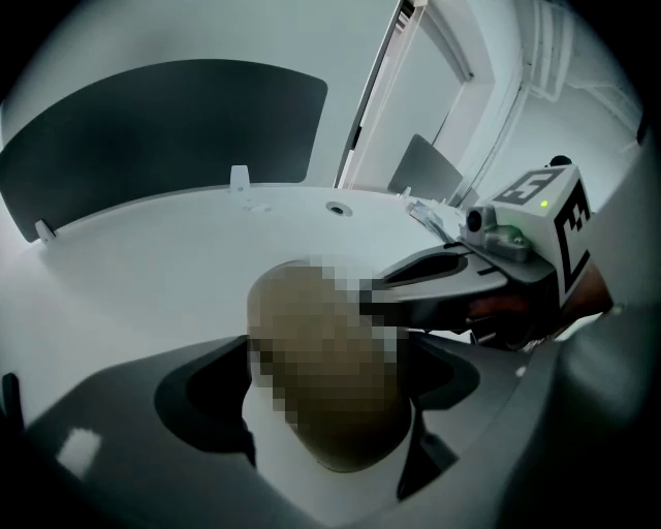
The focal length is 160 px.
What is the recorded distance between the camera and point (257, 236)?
0.732 feet

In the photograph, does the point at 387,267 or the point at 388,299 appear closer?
the point at 388,299

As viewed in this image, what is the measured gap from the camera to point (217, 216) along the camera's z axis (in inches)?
8.83

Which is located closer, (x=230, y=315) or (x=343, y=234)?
(x=230, y=315)

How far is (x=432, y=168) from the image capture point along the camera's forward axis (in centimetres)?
55.7

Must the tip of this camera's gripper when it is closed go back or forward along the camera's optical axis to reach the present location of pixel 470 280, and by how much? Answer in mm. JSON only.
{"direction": "back", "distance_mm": 31}

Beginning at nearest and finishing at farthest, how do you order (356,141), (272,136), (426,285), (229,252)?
(426,285) → (229,252) → (272,136) → (356,141)

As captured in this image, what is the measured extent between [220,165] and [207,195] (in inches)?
2.56

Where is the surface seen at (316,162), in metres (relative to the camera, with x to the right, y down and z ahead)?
(-0.041, -0.383, 0.545)

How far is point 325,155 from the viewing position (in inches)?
21.11

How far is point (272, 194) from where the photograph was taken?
0.314m

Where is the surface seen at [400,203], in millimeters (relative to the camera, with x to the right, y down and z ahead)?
(278, -223, 541)

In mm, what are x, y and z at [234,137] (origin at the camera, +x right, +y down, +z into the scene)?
(-169, -227, 216)

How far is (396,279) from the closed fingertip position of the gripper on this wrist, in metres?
0.066

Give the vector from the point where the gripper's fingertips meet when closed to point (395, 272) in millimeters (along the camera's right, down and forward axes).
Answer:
(51, -44, 18)

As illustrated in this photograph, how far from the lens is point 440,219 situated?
0.573 meters

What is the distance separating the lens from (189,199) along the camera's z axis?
0.230 metres

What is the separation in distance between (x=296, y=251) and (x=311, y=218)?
3.84 inches

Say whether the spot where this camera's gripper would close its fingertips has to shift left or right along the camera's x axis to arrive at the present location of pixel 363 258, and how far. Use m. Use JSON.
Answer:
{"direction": "right", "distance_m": 0.052}

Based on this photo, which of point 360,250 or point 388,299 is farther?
point 360,250

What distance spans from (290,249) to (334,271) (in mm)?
71

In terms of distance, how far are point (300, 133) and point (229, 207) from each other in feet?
0.682

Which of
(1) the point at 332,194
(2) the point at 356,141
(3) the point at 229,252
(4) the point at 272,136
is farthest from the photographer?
(2) the point at 356,141

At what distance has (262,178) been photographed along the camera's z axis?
30.8cm

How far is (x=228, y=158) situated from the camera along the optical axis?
239mm

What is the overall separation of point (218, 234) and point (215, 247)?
28 mm

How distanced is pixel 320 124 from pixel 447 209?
89.9cm
